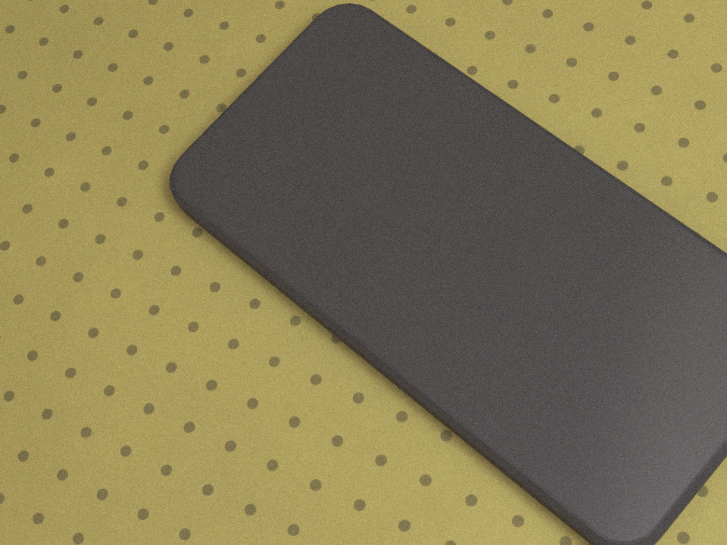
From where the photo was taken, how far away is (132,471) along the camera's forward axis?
297mm

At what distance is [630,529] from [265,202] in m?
0.113

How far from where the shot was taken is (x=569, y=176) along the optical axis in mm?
301

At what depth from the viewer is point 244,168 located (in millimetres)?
314

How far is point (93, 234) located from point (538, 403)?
0.119 m

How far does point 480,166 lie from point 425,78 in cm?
2.8

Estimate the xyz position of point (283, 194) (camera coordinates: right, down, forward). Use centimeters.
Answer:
(-1.9, -1.9, 31.0)

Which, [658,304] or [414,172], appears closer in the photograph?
[658,304]

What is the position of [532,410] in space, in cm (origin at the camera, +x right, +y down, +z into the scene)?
(3.7, 3.0, 28.1)

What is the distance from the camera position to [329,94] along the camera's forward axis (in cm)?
31.8

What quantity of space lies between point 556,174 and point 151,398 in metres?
0.108

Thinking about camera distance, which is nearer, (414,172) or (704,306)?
(704,306)

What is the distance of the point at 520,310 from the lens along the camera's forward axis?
0.290m

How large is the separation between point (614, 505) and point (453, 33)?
0.128 meters

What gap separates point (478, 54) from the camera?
1.071ft

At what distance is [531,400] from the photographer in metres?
0.282

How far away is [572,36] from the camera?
325 millimetres

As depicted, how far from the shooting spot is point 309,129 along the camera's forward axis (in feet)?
1.035

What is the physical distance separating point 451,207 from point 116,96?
0.317ft

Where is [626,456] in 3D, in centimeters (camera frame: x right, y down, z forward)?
(5.6, 3.9, 27.4)
